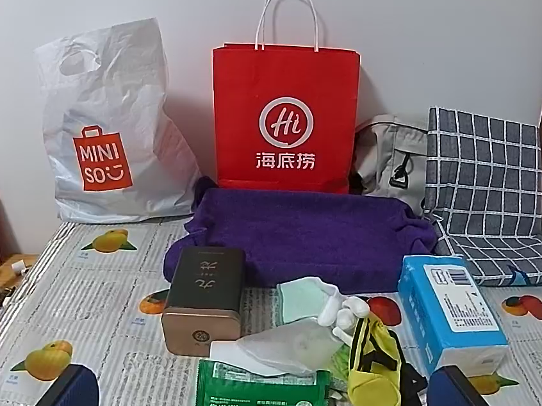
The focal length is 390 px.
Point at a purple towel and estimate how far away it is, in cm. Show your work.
Position in the image: (353, 243)
Opposite edges: (186, 230), (432, 249)
Size in pixels = √((432 - 186)² + (249 - 230)²) = 247 px
Physical size ≈ 35.4 cm
Depth = focal length · physical size / size in pixels = 390 · 35.4 / 247 = 55.9 cm
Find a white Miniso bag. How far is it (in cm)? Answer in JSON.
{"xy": [122, 162], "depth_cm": 53.8}
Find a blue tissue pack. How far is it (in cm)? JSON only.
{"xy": [453, 324], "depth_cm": 38.0}
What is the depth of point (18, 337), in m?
0.410
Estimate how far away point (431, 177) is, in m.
0.579
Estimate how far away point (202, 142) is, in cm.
73.2
